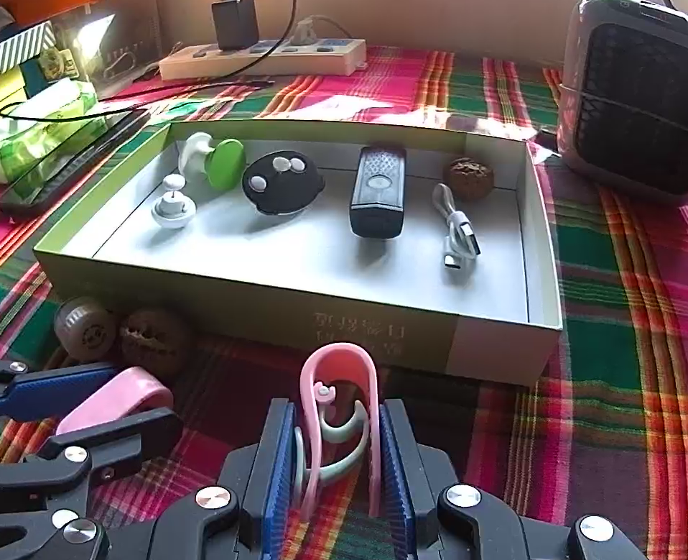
**Question:** the camera and point [578, 397] more than 40cm apart? Answer in JSON.
**Answer:** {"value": false}

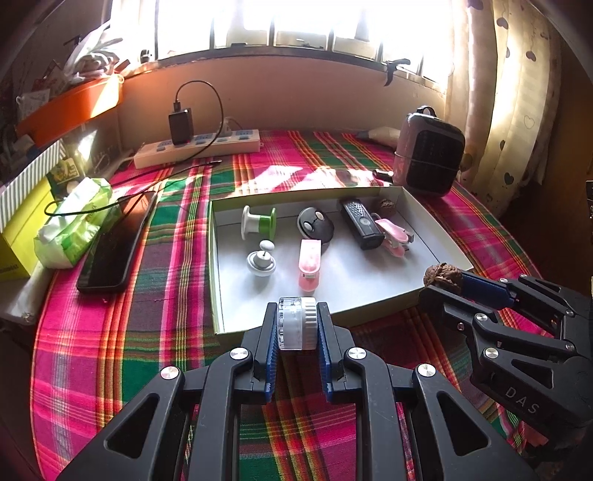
**Question:** the camera and point [367, 374] more than 3.8cm apart? Answer in JSON.
**Answer:** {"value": true}

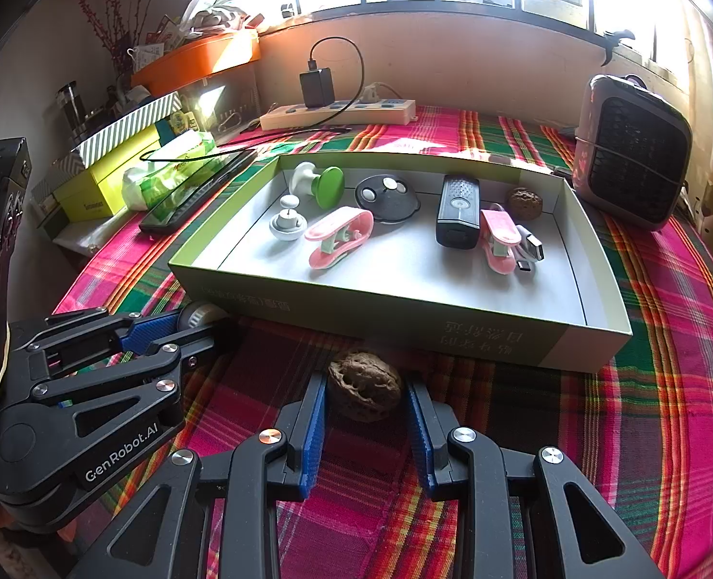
**Question:** the camera and point [536, 380] more than 20cm apart? Answer in JSON.
**Answer:** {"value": false}

